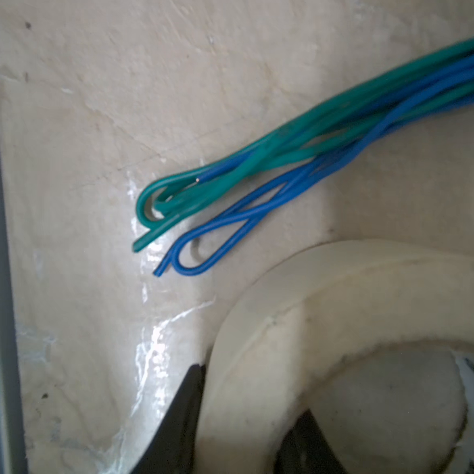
Checking alignment with the tape roll: does the arm go left or right?
Options: left | right
right
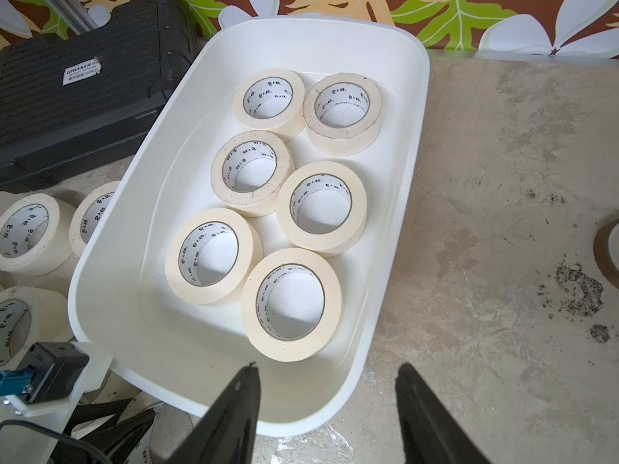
Checking alignment with the tape roll at (208, 268): does the arm go left or right?
Options: right | left
left
